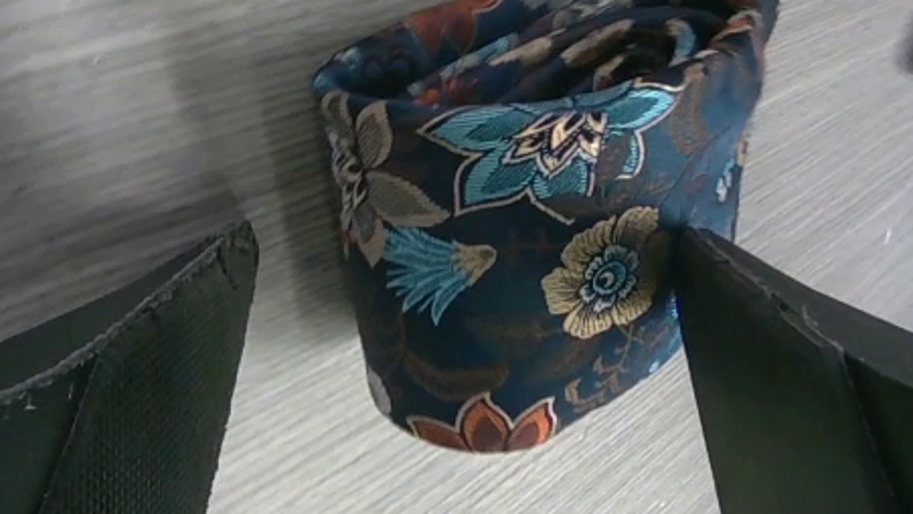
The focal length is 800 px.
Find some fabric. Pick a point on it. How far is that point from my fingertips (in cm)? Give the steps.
Where the fingertips would meet: at (471, 241), depth ~ 14.9 cm
Fabric: at (531, 134), depth ~ 12.3 cm
Forward = object depth - fingertip depth = 12.3 - 14.9 = -2.6 cm
Right of the fingertips ~ 1.0 cm
Down from the fingertips ~ -2.0 cm
Total distance = sqrt(forward**2 + right**2 + down**2) = sqrt((-2.6)**2 + 1.0**2 + (-2.0)**2) = 3.4 cm
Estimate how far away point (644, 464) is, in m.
0.277
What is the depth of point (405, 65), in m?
0.161
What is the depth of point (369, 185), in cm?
13.3
